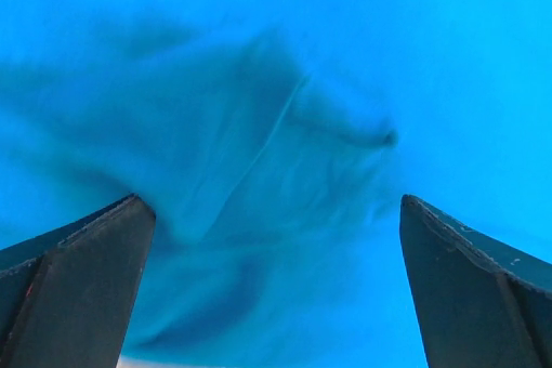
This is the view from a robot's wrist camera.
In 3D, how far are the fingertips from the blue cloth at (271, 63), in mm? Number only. 64
